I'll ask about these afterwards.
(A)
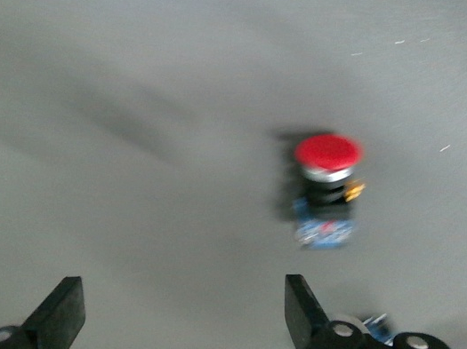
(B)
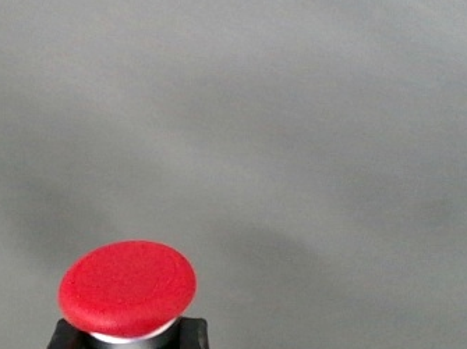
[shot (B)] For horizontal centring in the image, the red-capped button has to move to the right.
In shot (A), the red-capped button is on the right.
